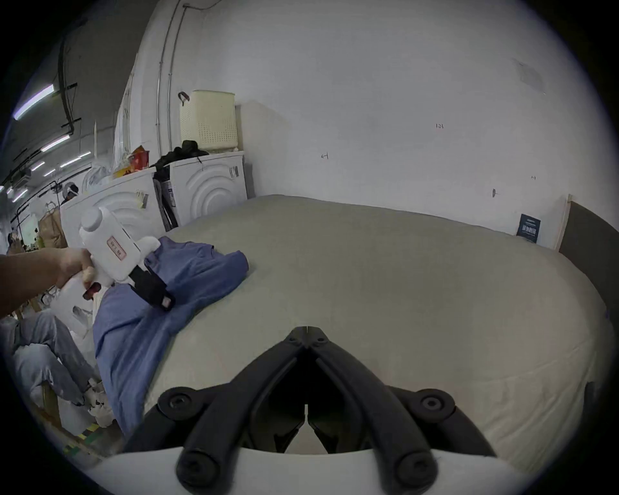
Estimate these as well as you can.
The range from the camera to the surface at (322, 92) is 79.4cm.
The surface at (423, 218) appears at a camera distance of 62.8cm.
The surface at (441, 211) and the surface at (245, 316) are 100.7cm apart.
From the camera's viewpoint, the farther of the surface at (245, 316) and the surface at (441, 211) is the surface at (441, 211).
